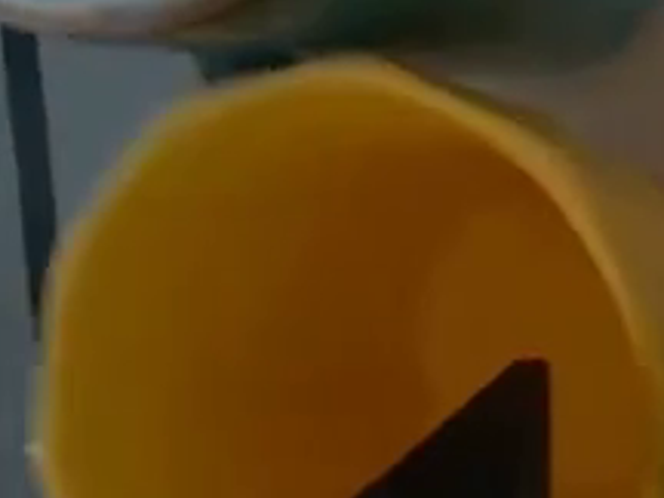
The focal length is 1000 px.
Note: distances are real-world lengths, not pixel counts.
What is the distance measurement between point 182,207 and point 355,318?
4.4 centimetres

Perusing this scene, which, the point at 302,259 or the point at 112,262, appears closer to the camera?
the point at 112,262

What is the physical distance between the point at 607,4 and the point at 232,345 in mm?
85

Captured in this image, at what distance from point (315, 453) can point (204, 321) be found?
0.100 feet

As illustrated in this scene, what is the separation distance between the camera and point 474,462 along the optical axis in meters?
0.08

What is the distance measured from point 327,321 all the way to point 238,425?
22mm

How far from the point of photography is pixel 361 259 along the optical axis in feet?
0.55

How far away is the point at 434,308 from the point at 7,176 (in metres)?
1.62

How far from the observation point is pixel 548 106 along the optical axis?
20.2 centimetres

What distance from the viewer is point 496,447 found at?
0.08 meters

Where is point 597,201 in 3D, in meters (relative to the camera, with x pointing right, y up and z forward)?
(0.028, 0.005, 0.101)

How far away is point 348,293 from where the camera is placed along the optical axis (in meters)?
0.17

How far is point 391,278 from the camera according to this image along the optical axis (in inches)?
6.91

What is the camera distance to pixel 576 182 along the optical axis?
0.326ft

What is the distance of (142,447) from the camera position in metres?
0.15

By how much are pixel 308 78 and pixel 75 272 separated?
4.1cm

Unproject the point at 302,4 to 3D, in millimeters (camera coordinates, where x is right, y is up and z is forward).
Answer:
(-3, 26, 108)

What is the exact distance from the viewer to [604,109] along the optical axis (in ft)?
0.64

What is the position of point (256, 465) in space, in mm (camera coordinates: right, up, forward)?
(-11, -33, 160)
